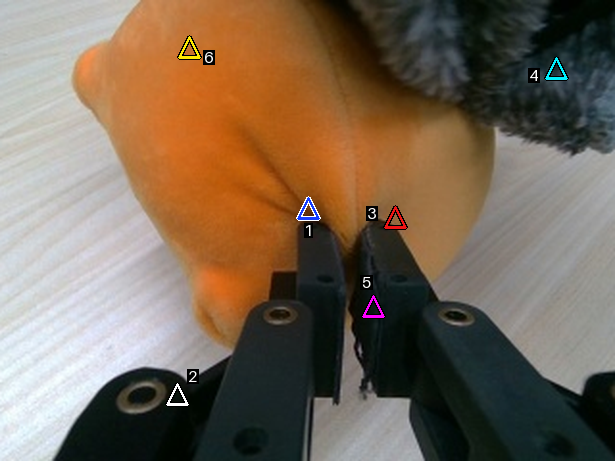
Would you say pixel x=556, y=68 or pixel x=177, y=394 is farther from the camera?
For pixel x=556, y=68 versus pixel x=177, y=394, the deeper object is pixel x=556, y=68.

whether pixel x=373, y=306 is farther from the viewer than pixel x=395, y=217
No.

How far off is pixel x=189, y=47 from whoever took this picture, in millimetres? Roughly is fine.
The camera sees pixel x=189, y=47 at a depth of 91 millimeters.

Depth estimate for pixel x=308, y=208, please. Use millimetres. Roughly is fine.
Looking through the camera, pixel x=308, y=208 is about 93 millimeters away.

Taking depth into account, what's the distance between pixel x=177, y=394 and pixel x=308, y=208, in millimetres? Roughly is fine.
Going straight from pixel x=177, y=394 to pixel x=308, y=208 covers 49 millimeters.

